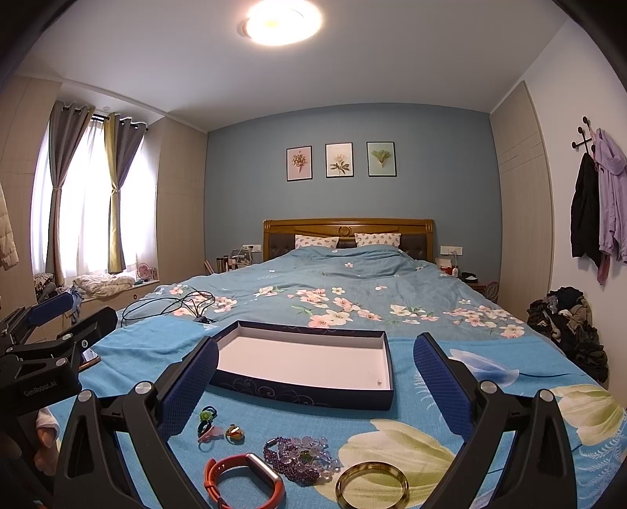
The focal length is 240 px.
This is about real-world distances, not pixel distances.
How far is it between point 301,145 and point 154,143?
1.749 m

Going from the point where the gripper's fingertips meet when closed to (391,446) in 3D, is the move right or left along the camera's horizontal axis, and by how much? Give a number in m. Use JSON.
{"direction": "right", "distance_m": 0.076}

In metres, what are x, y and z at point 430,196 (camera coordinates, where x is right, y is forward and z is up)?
(1.185, 2.183, 0.764)

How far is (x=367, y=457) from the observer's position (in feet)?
0.583

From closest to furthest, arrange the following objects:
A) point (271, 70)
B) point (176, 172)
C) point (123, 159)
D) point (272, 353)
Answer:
point (272, 353) < point (271, 70) < point (123, 159) < point (176, 172)

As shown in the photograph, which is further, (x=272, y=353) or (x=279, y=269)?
(x=279, y=269)

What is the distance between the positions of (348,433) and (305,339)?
24.1cm

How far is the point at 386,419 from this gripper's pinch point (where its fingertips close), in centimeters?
18.7

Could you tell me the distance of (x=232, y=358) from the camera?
37.5 cm

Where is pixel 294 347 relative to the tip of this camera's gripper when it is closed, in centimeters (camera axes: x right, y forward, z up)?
(-3.9, 29.6, -10.3)

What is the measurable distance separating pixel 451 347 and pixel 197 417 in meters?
0.424

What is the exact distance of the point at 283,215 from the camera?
2.620 m

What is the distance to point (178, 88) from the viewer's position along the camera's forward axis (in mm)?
1548

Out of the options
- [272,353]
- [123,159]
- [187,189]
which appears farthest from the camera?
[187,189]

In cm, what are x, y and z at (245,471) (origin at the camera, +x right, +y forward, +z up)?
(-6.3, 15.6, -18.4)

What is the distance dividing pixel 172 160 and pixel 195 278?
1.814 metres

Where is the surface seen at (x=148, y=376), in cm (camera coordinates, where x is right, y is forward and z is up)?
(-26.0, 28.4, -16.4)

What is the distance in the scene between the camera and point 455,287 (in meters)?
1.157

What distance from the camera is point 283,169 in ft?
8.348

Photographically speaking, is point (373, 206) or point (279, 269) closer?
point (279, 269)

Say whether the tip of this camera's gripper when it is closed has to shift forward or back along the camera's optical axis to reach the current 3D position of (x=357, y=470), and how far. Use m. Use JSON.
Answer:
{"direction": "forward", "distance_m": 0.030}

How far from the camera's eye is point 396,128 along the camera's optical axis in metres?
2.146

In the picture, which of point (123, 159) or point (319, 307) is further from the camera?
point (123, 159)

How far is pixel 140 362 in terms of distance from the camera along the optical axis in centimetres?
31.4

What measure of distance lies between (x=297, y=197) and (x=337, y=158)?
0.612 m

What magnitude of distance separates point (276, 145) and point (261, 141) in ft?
0.739

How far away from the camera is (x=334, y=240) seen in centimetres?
232.1
